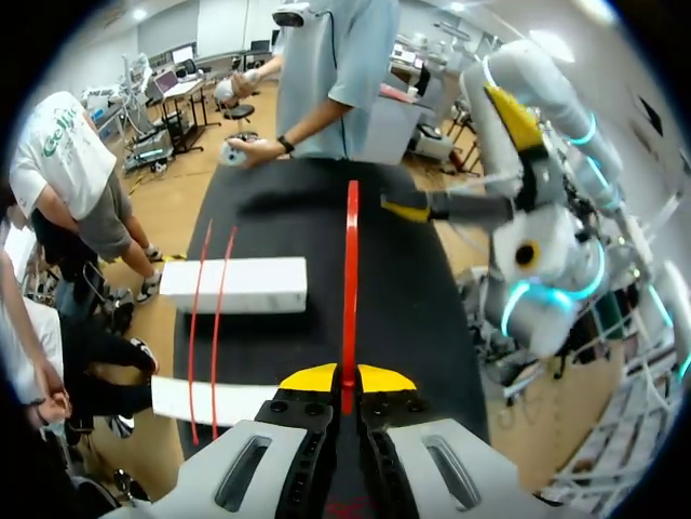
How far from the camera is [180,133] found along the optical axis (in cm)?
165.6

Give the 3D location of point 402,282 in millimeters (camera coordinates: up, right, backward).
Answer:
(-38, 124, -541)

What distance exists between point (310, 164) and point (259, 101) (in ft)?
9.91

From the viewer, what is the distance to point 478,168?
2.67 meters

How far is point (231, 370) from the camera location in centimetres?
36.5

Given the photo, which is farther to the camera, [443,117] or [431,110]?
[443,117]

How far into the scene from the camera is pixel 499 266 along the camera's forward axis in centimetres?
18.7

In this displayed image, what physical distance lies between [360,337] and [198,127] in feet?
10.04

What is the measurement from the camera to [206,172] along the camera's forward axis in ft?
5.38

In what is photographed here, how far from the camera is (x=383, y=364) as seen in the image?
43.4 cm

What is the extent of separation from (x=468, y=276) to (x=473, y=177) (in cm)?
192.9

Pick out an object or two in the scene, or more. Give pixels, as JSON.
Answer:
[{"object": "tape", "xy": [351, 271]}]

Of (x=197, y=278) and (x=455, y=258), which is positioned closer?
(x=197, y=278)

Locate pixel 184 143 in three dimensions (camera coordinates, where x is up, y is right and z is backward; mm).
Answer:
(1331, -1793, -1704)

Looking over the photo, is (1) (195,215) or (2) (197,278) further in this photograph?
(1) (195,215)

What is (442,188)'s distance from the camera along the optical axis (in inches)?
84.38

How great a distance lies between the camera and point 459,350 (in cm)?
48.0

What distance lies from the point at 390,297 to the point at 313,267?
0.19 metres
